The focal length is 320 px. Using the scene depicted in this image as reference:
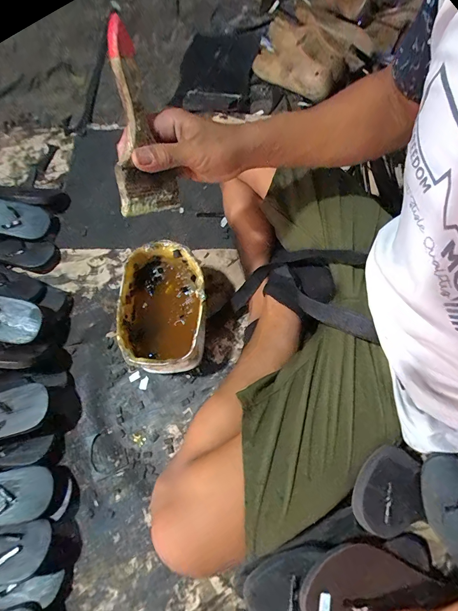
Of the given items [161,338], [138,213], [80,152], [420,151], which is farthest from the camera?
[80,152]

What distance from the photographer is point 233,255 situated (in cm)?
62.5

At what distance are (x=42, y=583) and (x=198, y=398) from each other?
12.80 inches

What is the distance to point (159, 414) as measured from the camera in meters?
0.543

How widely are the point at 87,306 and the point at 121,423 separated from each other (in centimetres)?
22.8

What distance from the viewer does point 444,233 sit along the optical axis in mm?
230

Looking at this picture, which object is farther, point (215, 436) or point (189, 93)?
point (189, 93)

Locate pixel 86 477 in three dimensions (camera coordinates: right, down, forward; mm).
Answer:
(-228, 276, 511)

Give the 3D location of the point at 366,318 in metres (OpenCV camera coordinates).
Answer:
(0.176, 0.017, 0.403)

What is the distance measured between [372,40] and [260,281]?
2.087ft

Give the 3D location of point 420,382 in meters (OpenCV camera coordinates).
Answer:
(0.207, 0.083, 0.341)

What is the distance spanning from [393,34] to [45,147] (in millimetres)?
831

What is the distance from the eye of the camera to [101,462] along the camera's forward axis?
516 mm

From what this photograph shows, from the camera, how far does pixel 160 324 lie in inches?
21.25

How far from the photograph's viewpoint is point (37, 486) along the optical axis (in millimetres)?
471

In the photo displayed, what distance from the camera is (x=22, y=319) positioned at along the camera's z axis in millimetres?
531

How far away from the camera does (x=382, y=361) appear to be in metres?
0.401

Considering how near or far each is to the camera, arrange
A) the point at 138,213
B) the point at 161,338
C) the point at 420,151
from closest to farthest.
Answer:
1. the point at 420,151
2. the point at 138,213
3. the point at 161,338

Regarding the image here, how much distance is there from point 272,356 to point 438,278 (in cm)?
24.0

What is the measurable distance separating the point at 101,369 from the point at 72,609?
1.121 feet

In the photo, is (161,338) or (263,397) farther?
(161,338)

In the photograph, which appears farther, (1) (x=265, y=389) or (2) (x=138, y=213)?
(1) (x=265, y=389)

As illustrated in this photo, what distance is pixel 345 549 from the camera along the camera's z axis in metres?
0.372
